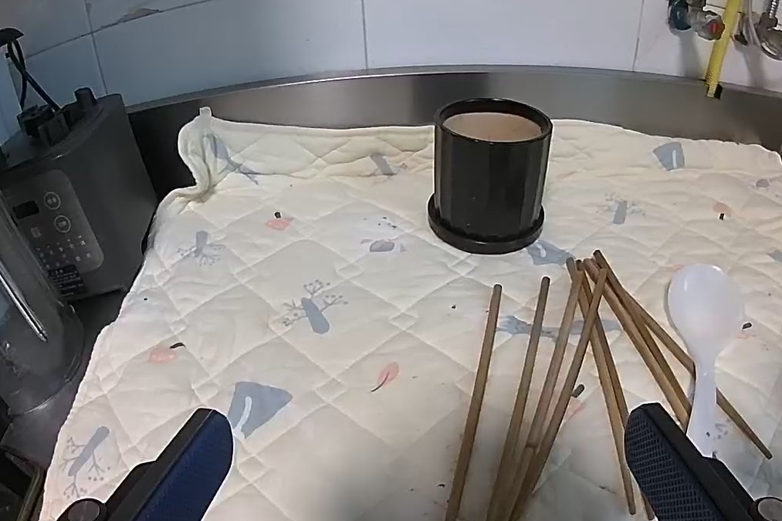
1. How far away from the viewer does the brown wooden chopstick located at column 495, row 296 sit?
38.4 cm
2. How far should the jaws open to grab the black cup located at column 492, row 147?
9.5 cm
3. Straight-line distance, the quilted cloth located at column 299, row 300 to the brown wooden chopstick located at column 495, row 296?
16.2 cm
